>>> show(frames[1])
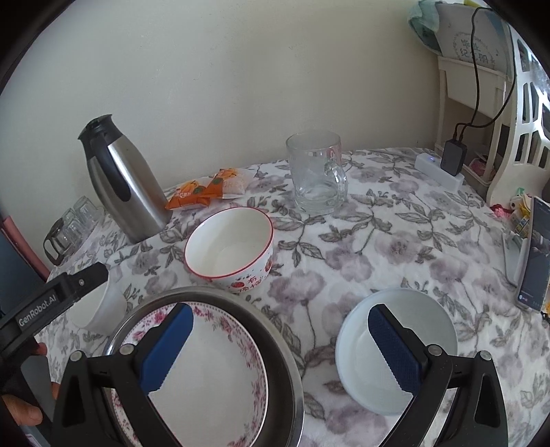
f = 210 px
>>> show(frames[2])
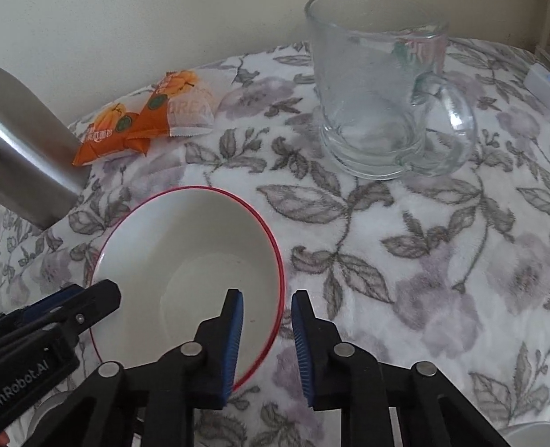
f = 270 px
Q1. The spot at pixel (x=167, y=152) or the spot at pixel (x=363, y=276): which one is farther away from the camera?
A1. The spot at pixel (x=167, y=152)

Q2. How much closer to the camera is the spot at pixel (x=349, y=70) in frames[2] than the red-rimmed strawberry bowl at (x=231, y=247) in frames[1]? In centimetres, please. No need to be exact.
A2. 19 centimeters

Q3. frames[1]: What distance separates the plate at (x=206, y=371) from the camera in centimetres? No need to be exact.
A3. 18 centimeters

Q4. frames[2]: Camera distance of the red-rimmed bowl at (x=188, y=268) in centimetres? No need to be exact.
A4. 17 centimeters

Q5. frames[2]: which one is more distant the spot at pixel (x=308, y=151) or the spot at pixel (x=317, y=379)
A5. The spot at pixel (x=308, y=151)

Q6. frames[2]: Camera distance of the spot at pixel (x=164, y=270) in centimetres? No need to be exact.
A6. 17 centimeters

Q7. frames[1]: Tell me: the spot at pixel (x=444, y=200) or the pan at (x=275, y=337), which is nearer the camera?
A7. The pan at (x=275, y=337)

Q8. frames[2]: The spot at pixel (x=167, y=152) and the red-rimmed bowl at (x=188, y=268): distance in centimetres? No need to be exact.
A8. 13 centimeters

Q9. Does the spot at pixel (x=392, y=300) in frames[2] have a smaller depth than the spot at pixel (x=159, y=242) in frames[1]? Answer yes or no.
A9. Yes

